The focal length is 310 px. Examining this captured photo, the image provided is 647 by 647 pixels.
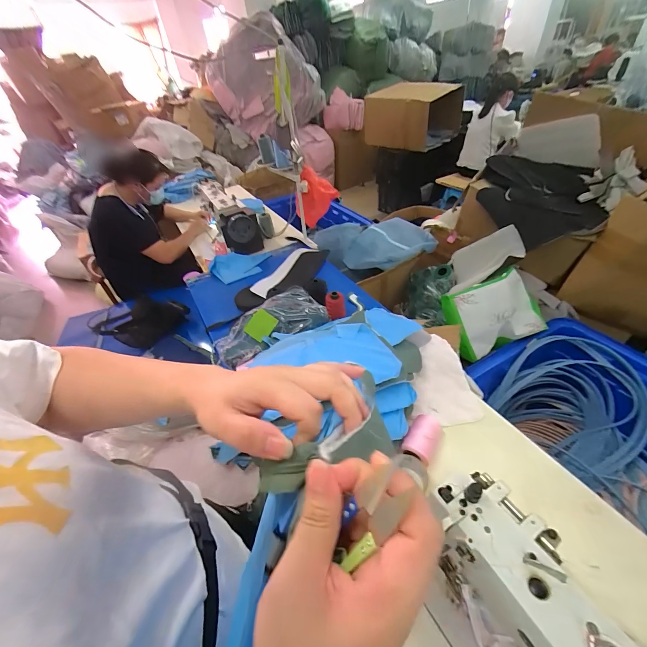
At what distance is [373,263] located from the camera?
1.33 meters

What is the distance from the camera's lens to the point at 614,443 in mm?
1020

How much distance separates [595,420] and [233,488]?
1.27 m

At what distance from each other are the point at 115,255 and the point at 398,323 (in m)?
1.35

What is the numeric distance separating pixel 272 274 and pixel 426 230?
0.86 m

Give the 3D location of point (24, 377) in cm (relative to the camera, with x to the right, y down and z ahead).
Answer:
(-28.2, 5.1, 29.0)

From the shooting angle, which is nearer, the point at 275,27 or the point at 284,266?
the point at 284,266

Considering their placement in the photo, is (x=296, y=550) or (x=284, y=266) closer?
(x=296, y=550)

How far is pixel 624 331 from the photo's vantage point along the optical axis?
3.955ft

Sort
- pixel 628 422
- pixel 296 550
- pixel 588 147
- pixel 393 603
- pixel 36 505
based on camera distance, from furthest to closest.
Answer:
pixel 588 147 → pixel 628 422 → pixel 36 505 → pixel 296 550 → pixel 393 603

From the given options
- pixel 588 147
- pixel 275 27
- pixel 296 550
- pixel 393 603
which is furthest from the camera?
pixel 275 27

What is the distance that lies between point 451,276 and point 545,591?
42.88 inches

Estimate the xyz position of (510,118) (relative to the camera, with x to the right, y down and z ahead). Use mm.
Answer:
(1286, -1408, 2108)

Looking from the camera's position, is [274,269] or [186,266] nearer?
[274,269]

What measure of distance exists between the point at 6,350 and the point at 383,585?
1.176 ft

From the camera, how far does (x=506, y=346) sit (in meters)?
1.05

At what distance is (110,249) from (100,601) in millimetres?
1563

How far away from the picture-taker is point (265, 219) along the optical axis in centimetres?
140.4

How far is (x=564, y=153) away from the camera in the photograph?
1412mm

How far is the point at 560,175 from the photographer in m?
1.31

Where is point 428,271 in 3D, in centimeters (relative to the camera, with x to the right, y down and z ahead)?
(45.0, -22.3, 132.0)

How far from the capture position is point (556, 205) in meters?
1.19

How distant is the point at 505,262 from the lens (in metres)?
1.05
